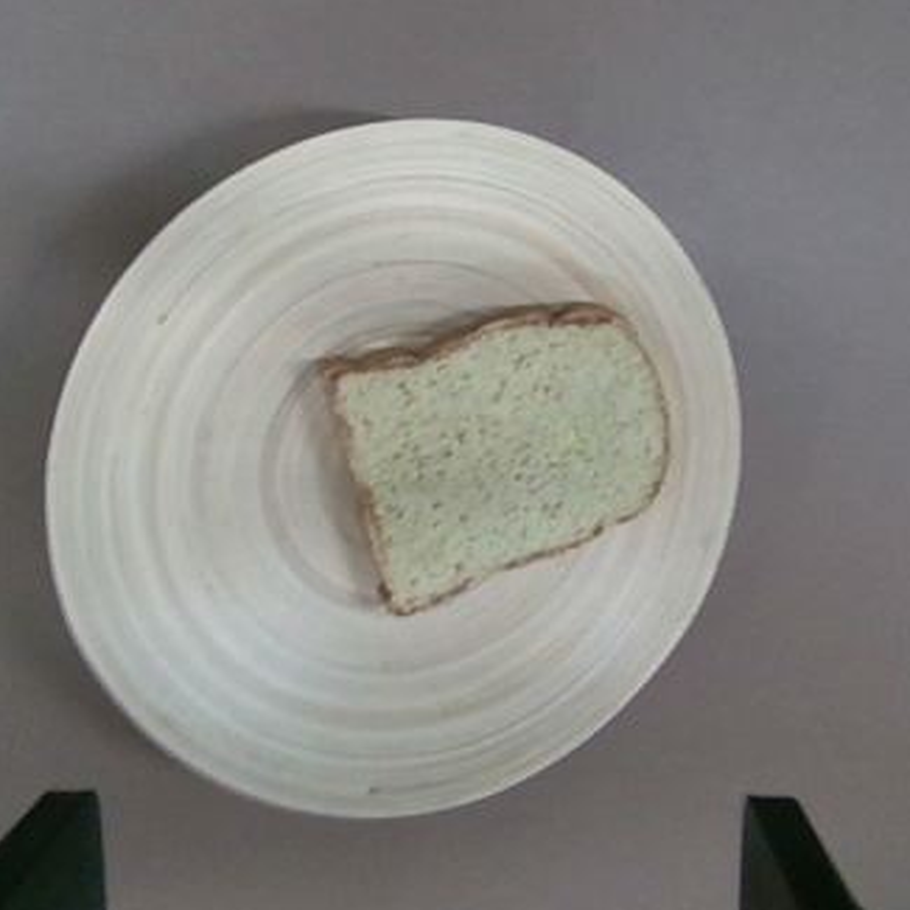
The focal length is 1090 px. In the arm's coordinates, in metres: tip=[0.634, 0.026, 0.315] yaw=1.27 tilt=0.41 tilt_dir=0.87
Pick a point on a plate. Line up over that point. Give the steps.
Plate: pixel (205, 522)
Going straight down, the gripper lands at: (185, 437)
Gap right in the picture: about 0.006 m
Gap up in the picture: about -0.038 m
Picture right, in the arm's axes = (cos(yaw), sin(yaw)) = (cos(1.27), sin(1.27)) = (0.296, 0.955)
Picture up, in the arm's axes = (-sin(yaw), cos(yaw)) = (-0.955, 0.296)
Move = gap right * picture right + gap up * picture up = 0.006 * (0.296, 0.955) + (-0.038) * (-0.955, 0.296) = (0.038, -0.006) m
Target = tip + move = (0.634, 0.026) + (0.038, -0.006) = (0.672, 0.020) m
Length of the move = sqrt(0.038^2 + (-0.006)^2) = 0.038 m
Already lined up (within 0.02 m)? 0.038 >= 0.02, so no
